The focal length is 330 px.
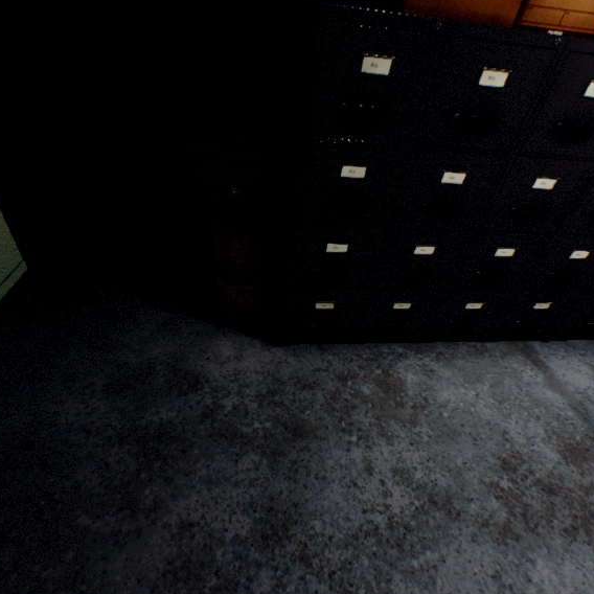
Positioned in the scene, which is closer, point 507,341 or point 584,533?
point 584,533

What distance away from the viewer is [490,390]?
5.46 ft

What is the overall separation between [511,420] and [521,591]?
669mm

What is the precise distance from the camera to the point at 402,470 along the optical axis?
1294mm

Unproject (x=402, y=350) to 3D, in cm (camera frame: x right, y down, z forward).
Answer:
(56, 30, 181)

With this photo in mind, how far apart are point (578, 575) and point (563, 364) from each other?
3.59ft

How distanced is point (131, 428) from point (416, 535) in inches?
43.5

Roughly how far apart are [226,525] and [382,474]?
1.95ft

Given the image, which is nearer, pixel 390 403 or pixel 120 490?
pixel 120 490

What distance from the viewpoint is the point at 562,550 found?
3.75 ft

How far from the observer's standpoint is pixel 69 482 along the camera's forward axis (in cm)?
111

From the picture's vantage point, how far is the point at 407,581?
3.34 feet

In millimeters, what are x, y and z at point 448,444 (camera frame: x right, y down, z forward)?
(627, 622, 1403)

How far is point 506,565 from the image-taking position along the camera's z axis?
1088mm

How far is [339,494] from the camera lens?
1.19 meters

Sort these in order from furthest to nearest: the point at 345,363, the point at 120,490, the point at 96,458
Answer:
1. the point at 345,363
2. the point at 96,458
3. the point at 120,490

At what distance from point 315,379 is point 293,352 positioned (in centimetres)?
19

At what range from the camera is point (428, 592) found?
100 centimetres

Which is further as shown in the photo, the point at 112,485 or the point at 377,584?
the point at 112,485

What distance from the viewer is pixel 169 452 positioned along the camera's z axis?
4.05 feet

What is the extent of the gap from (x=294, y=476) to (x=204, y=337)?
82 centimetres

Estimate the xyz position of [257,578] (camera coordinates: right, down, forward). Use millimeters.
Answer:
(-118, 843, 976)

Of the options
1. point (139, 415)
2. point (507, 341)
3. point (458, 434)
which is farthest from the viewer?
point (507, 341)
